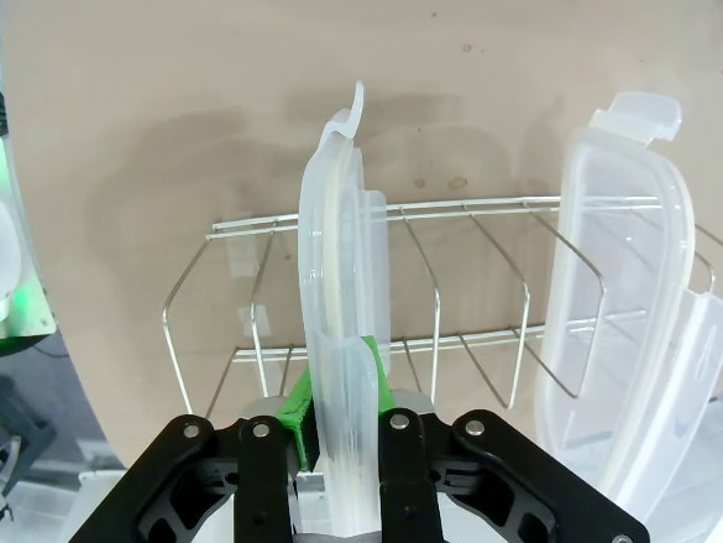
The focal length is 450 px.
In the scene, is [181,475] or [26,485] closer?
[181,475]

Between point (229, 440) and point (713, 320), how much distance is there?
0.140 metres

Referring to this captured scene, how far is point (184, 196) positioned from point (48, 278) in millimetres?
126

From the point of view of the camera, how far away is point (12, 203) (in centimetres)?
36.6

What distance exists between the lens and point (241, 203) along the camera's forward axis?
253 mm

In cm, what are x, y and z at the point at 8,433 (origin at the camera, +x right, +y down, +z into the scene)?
(-132.1, 60.4, 123.2)

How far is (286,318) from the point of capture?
0.926ft

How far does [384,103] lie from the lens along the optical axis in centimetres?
23.6

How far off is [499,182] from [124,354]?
277 millimetres

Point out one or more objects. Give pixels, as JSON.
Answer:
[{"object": "clear lid", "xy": [340, 302]}, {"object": "wire rack", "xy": [457, 277]}]

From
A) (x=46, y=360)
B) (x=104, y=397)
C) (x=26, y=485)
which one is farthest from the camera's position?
(x=26, y=485)

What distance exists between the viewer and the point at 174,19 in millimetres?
209

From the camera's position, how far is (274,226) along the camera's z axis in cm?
25.8

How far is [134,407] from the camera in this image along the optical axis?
307mm

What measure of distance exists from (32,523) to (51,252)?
1.804 m

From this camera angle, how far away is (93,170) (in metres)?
0.238

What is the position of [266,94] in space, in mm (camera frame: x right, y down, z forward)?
(-52, -97, 230)

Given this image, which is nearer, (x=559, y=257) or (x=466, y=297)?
(x=559, y=257)
